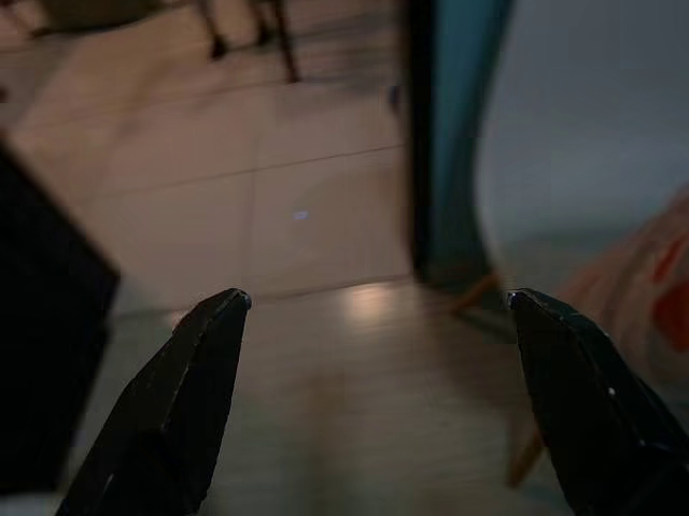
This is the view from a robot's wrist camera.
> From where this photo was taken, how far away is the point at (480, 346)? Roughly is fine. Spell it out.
Thirty-five inches.
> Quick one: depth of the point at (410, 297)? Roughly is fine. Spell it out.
Thirty-eight inches.
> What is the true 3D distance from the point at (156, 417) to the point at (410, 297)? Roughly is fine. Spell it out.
Thirty-six inches.
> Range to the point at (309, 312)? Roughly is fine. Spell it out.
Thirty-eight inches.
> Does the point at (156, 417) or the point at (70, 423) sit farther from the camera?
The point at (70, 423).
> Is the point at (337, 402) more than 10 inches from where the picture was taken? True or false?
True.
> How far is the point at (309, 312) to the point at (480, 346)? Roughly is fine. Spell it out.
Fourteen inches.
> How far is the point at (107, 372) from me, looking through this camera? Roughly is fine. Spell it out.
Thirty-seven inches.
